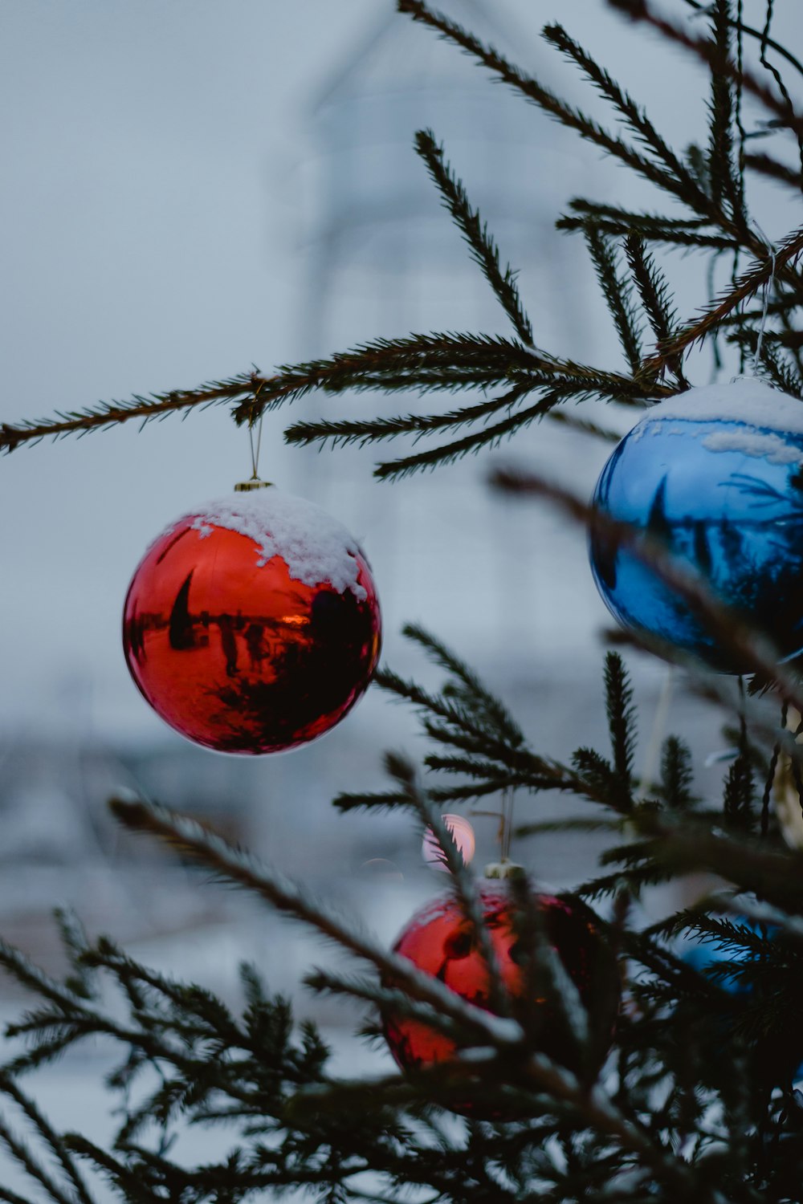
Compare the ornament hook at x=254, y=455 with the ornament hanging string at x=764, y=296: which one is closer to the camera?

ornament hanging string

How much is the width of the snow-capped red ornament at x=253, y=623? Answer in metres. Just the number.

0.082

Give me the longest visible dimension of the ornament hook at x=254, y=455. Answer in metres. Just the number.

0.036

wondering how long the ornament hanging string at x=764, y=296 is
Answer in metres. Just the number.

0.046

